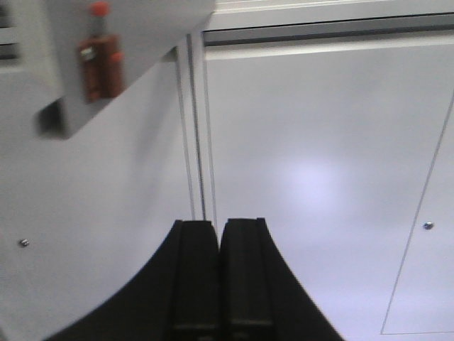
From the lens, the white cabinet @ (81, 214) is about 73 cm away.
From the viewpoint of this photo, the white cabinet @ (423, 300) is 81 cm away.
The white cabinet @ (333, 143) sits 62 cm from the camera.
